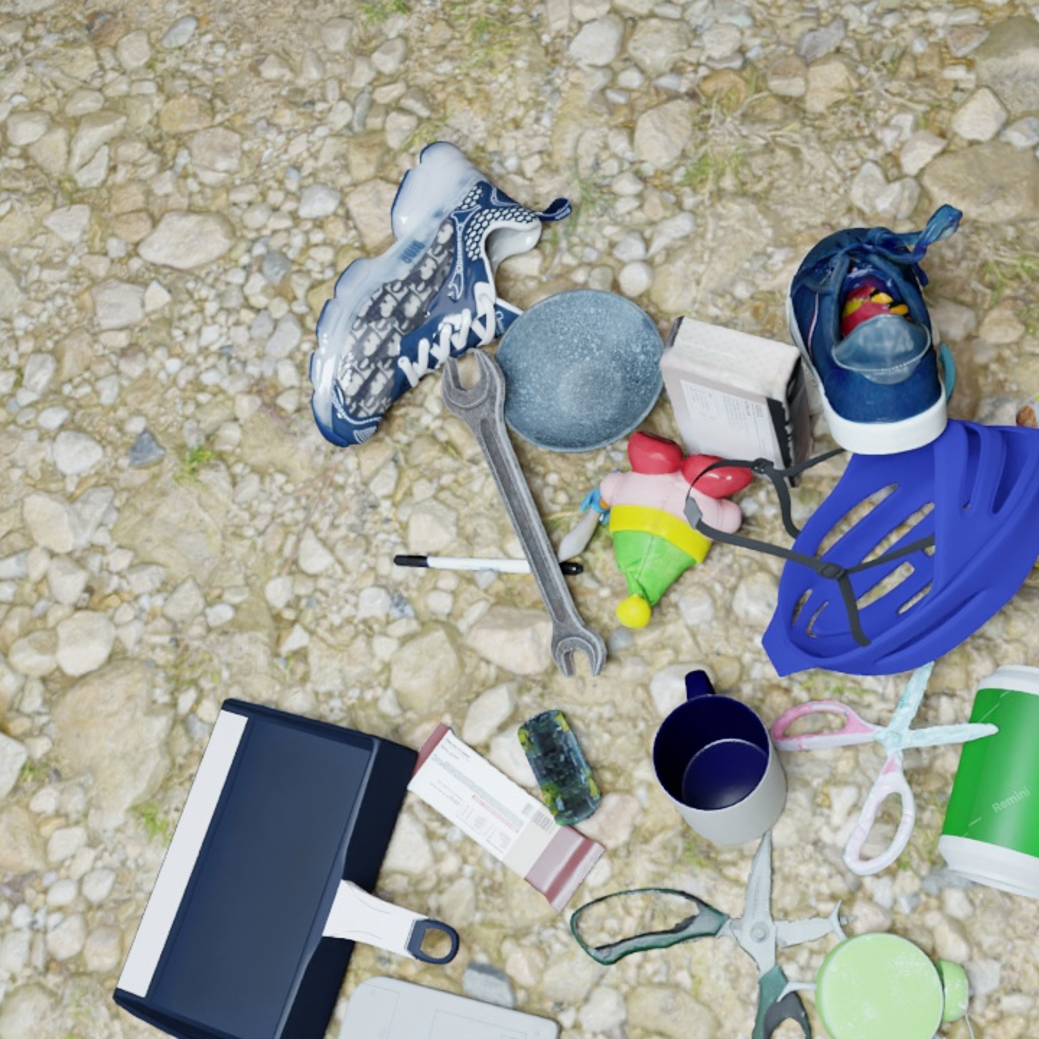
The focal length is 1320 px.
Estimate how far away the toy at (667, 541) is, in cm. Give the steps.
Edge pixels: (751, 473), (616, 612)
Actual size parallel to the image plane: about 14.4 cm
Size in pixels = sqrt((751 - 616)^2 + (612 - 473)^2) = 194 px
Depth = focal length * actual size / size in pixels = 1320 * 14.4 / 194 = 98.0 cm
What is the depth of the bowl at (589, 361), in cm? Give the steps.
Edge pixels: (496, 359), (661, 359)
Actual size parallel to the image plane: about 12.9 cm
Size in pixels = 661 - 496 = 165 px
Depth = focal length * actual size / size in pixels = 1320 * 12.9 / 165 = 103.2 cm
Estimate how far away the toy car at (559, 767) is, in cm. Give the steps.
Edge pixels: (537, 714), (581, 822)
Actual size parallel to the image plane: about 8.5 cm
Size in pixels = sqrt((581 - 537)^2 + (822 - 714)^2) = 117 px
Depth = focal length * actual size / size in pixels = 1320 * 8.5 / 117 = 95.9 cm
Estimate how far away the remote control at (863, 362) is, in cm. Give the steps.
Edge pixels: (811, 363), (937, 363)
Actual size parallel to the image plane: about 9.8 cm
Size in pixels = 937 - 811 = 126 px
Depth = focal length * actual size / size in pixels = 1320 * 9.8 / 126 = 102.7 cm
